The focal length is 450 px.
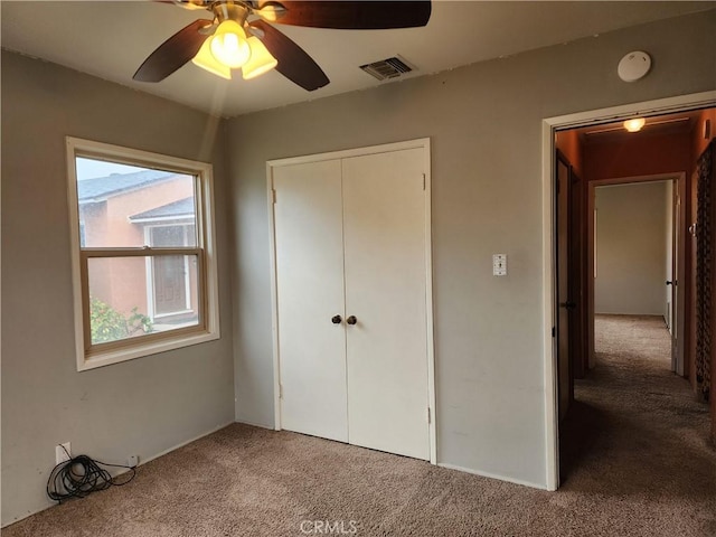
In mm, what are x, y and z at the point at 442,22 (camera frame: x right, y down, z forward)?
(402, -1169, 2152)

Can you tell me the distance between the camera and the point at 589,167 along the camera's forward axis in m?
5.06

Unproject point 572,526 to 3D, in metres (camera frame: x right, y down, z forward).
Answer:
(1.04, 1.26, 2.20)

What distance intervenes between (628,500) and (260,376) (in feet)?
8.27

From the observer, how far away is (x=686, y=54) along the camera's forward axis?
2156 mm

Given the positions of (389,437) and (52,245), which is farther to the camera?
(389,437)

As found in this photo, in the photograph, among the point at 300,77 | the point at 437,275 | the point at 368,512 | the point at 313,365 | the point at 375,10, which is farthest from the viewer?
the point at 313,365

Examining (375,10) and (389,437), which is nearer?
(375,10)

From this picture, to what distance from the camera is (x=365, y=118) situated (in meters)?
3.01

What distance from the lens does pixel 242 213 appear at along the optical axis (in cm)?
356

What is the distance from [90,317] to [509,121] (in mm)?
2738

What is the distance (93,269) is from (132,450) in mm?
1187

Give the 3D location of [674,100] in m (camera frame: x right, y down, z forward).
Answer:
(1.53, -0.81, 2.19)

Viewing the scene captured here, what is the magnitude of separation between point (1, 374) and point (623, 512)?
10.6ft

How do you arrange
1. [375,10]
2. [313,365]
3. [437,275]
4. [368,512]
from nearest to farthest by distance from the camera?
[375,10]
[368,512]
[437,275]
[313,365]

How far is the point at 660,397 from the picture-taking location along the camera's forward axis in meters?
4.02

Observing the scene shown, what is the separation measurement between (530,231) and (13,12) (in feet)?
8.85

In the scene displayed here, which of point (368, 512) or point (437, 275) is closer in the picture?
point (368, 512)

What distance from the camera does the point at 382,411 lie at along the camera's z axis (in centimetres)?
308

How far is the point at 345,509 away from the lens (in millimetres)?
2385

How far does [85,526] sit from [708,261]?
15.1 ft

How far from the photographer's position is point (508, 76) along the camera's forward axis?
2561mm

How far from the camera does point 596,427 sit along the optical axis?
3.40 m
